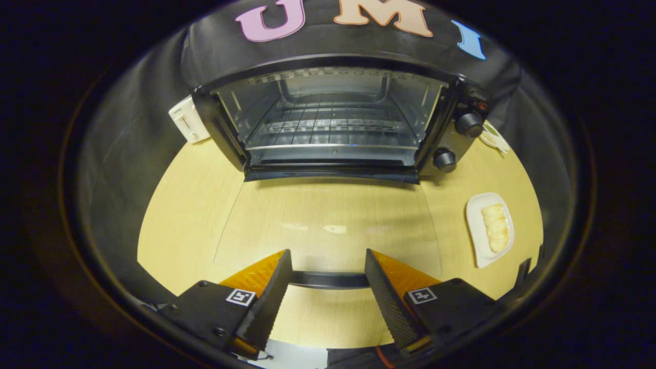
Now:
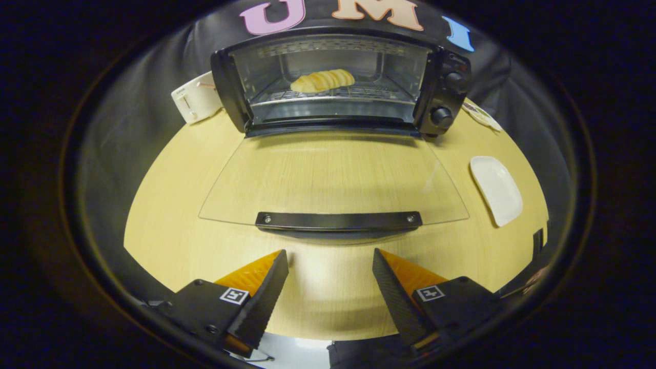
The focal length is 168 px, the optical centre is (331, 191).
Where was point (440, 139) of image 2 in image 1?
[440, 176]
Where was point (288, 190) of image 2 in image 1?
[289, 239]
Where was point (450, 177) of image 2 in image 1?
[442, 221]
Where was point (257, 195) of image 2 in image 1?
[262, 240]
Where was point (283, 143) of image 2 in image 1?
[282, 184]
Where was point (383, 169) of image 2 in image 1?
[377, 219]
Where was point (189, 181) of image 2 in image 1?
[196, 215]
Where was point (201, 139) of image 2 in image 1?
[202, 166]
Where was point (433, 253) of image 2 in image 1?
hidden
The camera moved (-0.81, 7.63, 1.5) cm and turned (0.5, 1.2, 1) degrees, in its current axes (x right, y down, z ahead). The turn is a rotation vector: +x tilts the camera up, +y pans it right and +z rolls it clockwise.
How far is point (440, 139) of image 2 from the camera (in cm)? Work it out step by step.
Match in image 1: (440, 176)
Lens distortion: too large to triangulate
Estimated depth: about 25.0 cm
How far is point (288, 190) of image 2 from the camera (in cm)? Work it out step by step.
Match in image 1: (289, 239)
Lens distortion: too large to triangulate
Estimated depth: about 19.3 cm
